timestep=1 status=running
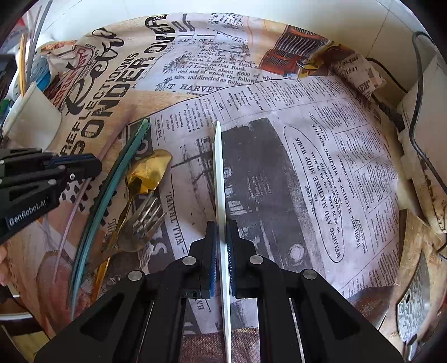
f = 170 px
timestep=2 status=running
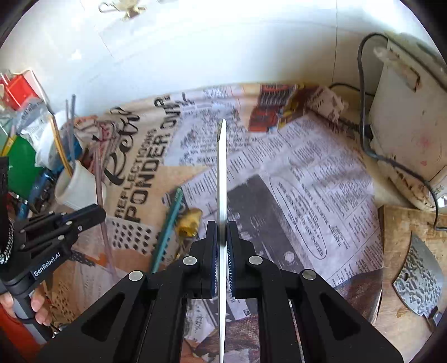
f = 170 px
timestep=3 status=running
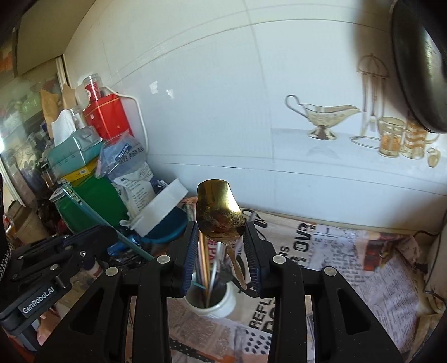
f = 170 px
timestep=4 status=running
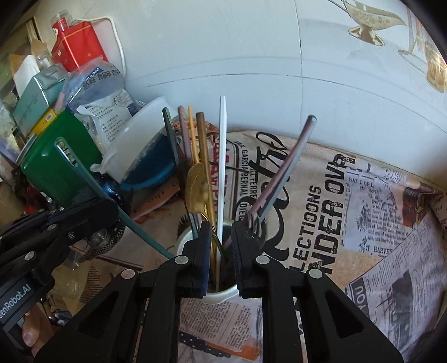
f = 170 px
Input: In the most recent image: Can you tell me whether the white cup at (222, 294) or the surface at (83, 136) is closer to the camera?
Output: the white cup at (222, 294)
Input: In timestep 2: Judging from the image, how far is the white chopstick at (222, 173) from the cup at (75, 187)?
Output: ~273 millimeters
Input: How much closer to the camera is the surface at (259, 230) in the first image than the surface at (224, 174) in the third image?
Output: 302 millimeters
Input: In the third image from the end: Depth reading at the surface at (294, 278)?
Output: ~66 millimeters
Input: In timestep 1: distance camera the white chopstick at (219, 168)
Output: ~134 millimeters
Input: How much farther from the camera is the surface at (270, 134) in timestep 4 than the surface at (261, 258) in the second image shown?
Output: 203 millimeters
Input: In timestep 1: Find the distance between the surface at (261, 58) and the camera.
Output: ~188 millimeters
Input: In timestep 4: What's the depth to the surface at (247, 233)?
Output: ~105 millimeters
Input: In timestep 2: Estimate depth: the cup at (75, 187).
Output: ~228 millimeters
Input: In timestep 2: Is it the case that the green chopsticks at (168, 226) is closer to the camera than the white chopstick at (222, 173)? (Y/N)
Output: N
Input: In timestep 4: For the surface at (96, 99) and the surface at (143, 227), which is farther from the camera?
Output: the surface at (143, 227)
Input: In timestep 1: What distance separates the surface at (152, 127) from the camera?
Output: ~156 millimeters
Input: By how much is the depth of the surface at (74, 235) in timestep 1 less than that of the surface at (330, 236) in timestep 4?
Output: 97 millimeters
